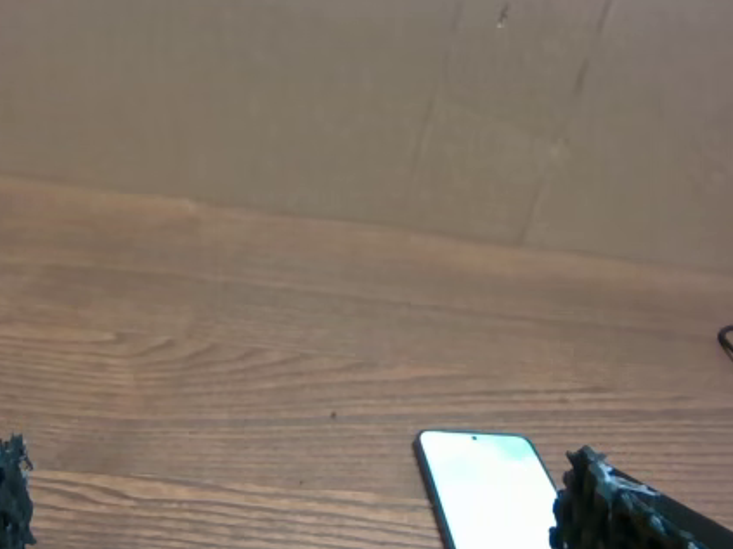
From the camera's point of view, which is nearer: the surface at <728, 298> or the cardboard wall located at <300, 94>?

The cardboard wall located at <300, 94>

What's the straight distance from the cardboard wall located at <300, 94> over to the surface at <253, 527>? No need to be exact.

425 millimetres

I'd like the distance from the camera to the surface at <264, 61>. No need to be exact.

545 millimetres

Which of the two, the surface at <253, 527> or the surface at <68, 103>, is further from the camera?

The surface at <68, 103>

